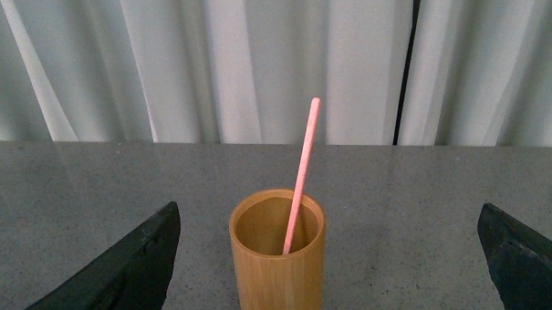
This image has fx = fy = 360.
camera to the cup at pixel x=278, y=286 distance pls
approximately 11.3in
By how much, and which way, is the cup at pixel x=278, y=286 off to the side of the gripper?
0.8in left
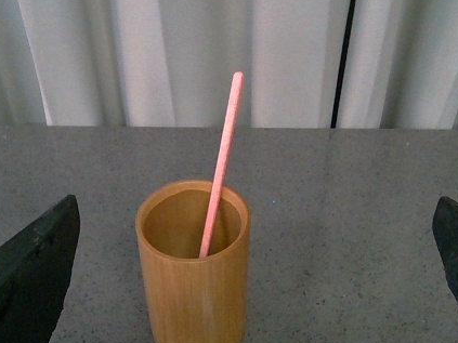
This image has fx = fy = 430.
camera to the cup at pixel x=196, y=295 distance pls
approximately 11.3in
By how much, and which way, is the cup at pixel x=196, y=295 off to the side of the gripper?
0.8in left
